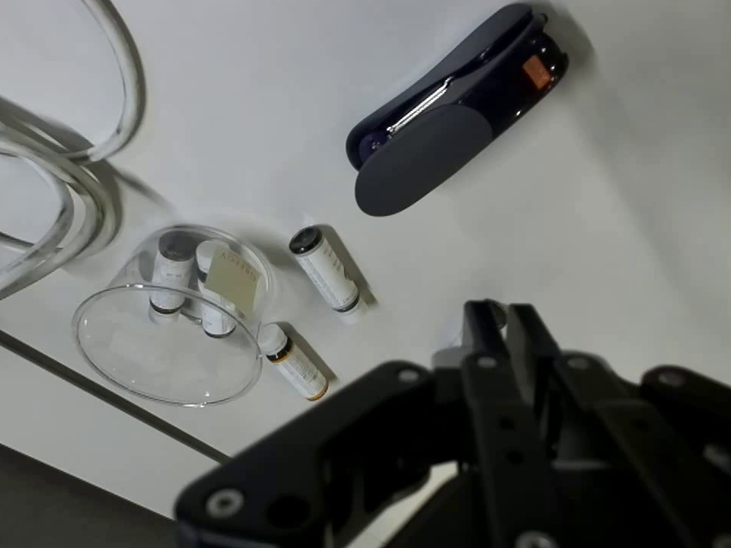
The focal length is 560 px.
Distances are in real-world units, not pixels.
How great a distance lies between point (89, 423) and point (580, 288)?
478 millimetres

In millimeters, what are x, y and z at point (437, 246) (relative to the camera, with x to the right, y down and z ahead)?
(51, -20, 390)

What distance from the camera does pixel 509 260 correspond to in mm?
395

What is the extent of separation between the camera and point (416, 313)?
0.44 meters

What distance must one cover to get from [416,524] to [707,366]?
474 mm

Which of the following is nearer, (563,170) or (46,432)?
(563,170)

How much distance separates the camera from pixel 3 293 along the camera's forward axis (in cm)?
40.6

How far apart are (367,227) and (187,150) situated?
0.403ft

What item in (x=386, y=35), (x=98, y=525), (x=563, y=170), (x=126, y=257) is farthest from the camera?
(x=98, y=525)

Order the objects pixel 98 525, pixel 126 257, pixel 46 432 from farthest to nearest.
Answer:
pixel 98 525 > pixel 46 432 > pixel 126 257

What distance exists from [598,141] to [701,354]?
0.782ft

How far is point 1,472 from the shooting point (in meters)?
0.61

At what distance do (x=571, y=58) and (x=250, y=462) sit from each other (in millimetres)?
283

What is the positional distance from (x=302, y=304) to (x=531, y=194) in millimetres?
192

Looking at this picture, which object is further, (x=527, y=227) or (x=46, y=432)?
(x=46, y=432)

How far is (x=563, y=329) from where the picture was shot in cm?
44.0

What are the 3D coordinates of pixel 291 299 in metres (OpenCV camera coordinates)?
(-0.057, 0.020, 0.433)

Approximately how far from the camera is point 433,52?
0.983 feet

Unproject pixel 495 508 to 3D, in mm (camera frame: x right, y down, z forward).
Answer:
(18, 32, 74)

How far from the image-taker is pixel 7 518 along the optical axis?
0.60 metres

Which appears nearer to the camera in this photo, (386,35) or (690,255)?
(386,35)

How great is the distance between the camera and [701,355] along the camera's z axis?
45.2 cm

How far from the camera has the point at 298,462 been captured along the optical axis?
0.308 feet
